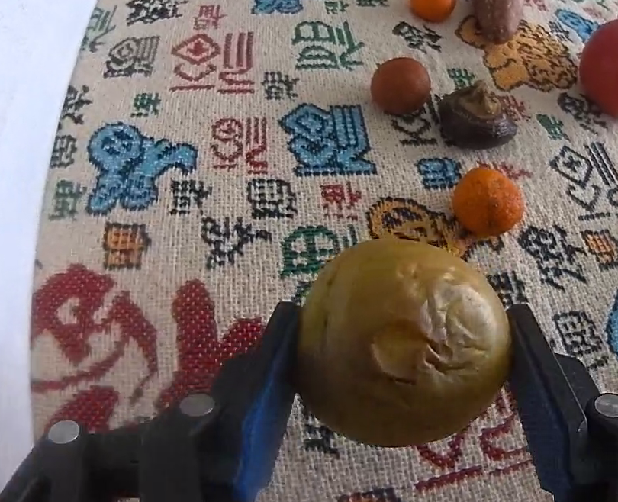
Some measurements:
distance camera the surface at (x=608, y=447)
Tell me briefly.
Looks like 6.3 centimeters.
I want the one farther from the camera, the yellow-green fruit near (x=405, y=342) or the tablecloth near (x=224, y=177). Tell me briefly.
The tablecloth is the farther one.
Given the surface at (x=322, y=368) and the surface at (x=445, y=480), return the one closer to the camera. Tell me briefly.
That would be the surface at (x=322, y=368).
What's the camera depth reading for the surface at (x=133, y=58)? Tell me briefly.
About 26.2 centimeters.
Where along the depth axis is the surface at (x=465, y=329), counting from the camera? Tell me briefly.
About 9.1 centimeters from the camera.
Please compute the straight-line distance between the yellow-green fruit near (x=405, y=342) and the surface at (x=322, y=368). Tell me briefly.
Looks like 1.9 centimeters.
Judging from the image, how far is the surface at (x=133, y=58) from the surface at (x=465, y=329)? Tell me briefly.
Roughly 25.9 centimeters.
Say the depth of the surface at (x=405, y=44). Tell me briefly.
The depth is 27.7 centimeters.
